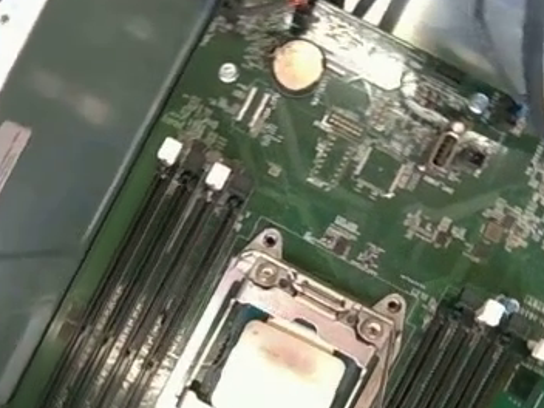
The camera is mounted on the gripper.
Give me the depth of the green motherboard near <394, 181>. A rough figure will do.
It's about 10 in away.
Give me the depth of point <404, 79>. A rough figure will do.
It's about 10 in away.
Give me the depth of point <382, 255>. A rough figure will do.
It's about 10 in away.
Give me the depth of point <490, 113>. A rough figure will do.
It's about 10 in away.
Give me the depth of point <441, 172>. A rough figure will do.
It's about 10 in away.
